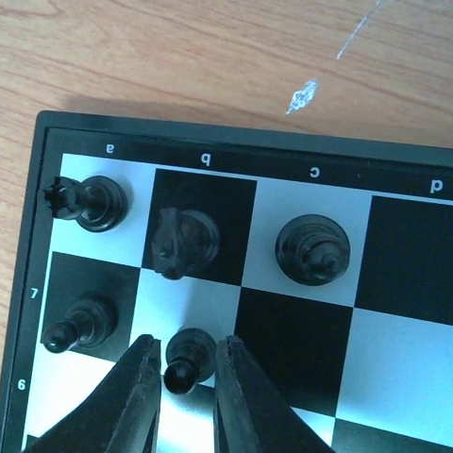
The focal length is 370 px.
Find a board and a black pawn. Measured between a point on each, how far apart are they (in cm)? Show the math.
Board: at (374, 353), depth ~ 10.1 cm
Black pawn: at (192, 348), depth ~ 10.6 cm
Gap in the image plane ~ 5.0 cm
Depth gap = 10.6 - 10.1 = 0.5 cm
Straight-line distance = sqrt(gap in the image plane**2 + depth gap**2) = sqrt(5.0**2 + 0.5**2) = 5.0 cm
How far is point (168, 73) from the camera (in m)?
0.13
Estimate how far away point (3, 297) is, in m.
0.15
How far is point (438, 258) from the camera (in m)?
0.10
